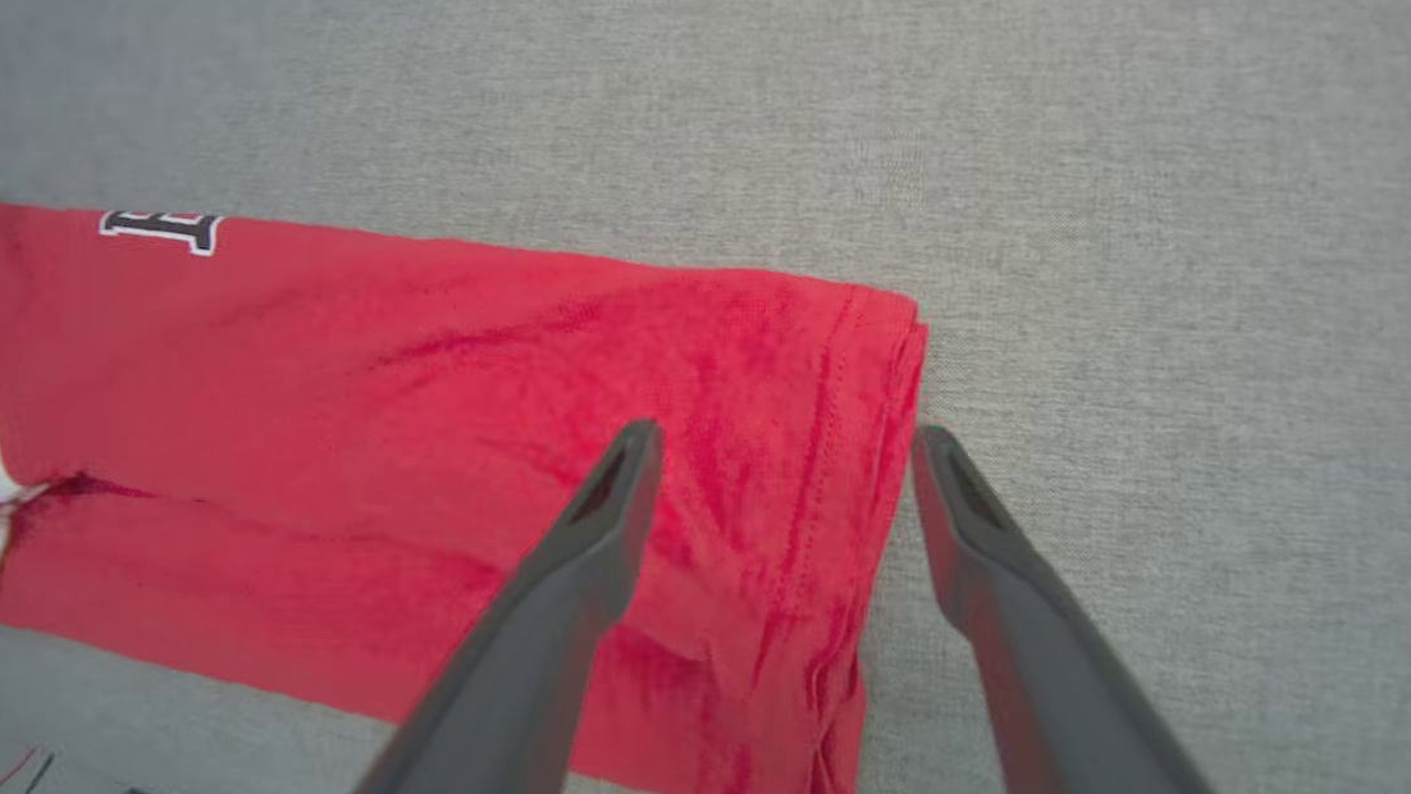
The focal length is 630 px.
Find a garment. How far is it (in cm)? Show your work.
Pixel: (305, 414)
Edges: (366, 712), (438, 241)
Span in pixels = √((438 - 366)² + (712 - 241)²) = 476 px
Physical span ≈ 13.7 cm
Distance = focal length · physical span / span in pixels = 630 · 13.7 / 476 = 18.1 cm
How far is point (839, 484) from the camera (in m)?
0.153
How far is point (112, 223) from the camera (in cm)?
20.8
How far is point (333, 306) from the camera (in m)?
0.185
